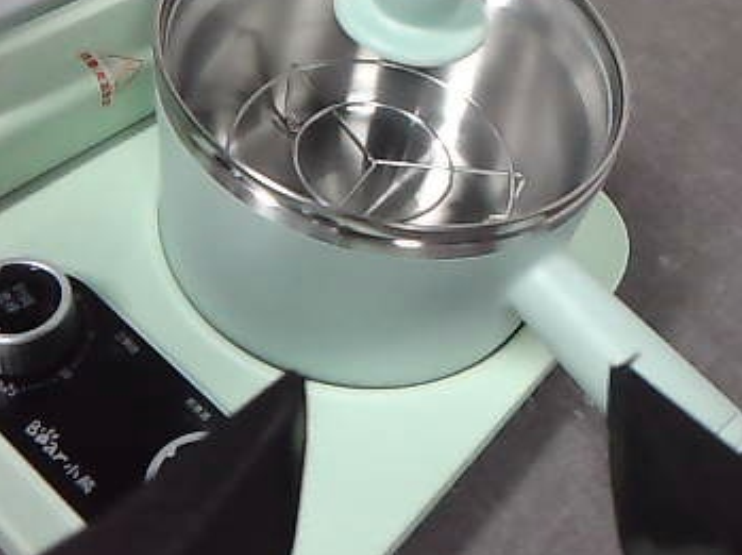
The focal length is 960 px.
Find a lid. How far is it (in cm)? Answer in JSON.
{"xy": [375, 120], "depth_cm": 36.4}
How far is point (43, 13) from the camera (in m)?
0.326
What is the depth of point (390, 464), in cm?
31.6
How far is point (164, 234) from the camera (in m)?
0.337
